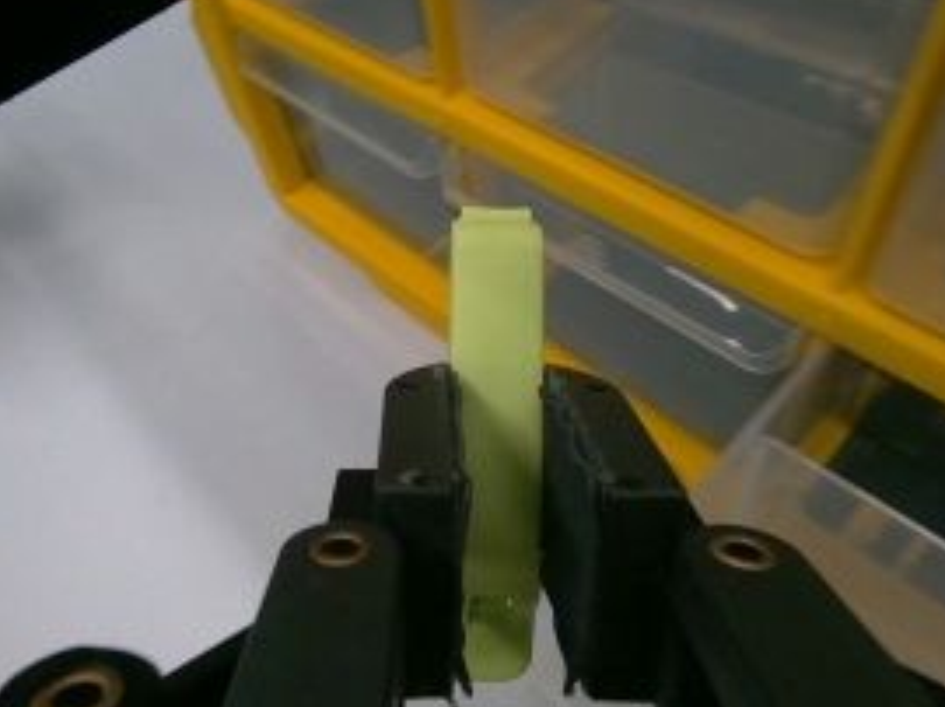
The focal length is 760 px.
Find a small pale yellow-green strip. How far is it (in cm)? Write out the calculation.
Location: (495, 232)
Edge pixels: (495, 211), (495, 680)
Size in pixels = 680 - 211 = 469 px
Physical size: about 5.5 cm
Depth = focal length * physical size / size in pixels = 760 * 5.5 / 469 = 8.9 cm
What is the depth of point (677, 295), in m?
0.193
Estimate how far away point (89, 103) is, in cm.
49.0
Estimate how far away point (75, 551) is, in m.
0.297
